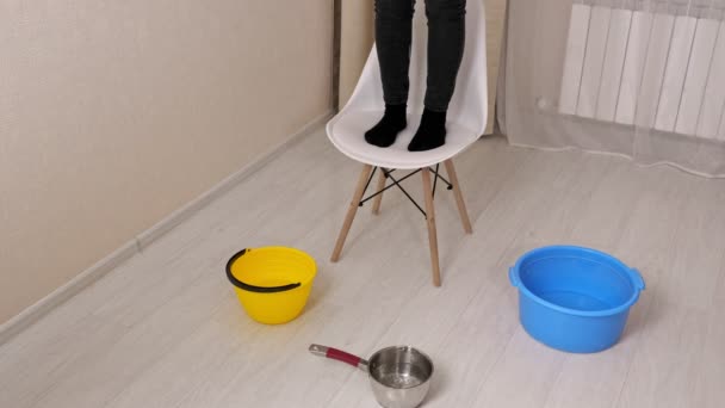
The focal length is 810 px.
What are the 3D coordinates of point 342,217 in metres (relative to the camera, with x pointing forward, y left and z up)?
(2.53, 0.06, -0.04)

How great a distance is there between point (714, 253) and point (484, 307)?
775 mm

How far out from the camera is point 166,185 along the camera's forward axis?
2398 millimetres

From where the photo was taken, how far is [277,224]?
2.48 meters

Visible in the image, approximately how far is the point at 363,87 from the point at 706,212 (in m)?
1.20

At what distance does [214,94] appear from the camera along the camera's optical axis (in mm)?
2498

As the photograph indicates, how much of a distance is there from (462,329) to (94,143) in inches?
41.5

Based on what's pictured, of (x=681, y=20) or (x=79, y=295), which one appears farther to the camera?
(x=681, y=20)

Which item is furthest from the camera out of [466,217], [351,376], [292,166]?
[292,166]

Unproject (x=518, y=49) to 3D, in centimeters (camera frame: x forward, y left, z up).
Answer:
(295, -56, 56)

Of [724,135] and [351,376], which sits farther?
[724,135]

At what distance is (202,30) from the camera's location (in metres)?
2.37

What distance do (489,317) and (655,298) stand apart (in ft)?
1.55

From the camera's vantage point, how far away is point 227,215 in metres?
2.53

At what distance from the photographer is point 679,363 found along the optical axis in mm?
1954

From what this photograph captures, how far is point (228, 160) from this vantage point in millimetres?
2656

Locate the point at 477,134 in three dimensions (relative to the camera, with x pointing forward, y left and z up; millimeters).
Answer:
(2166, -307, 186)

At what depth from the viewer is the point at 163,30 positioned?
7.27 feet

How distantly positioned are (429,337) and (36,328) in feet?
3.22

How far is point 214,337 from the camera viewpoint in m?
2.01

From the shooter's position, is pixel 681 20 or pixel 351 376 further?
pixel 681 20

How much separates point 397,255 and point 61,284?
0.92 m

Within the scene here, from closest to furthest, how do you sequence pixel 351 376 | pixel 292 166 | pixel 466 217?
pixel 351 376
pixel 466 217
pixel 292 166
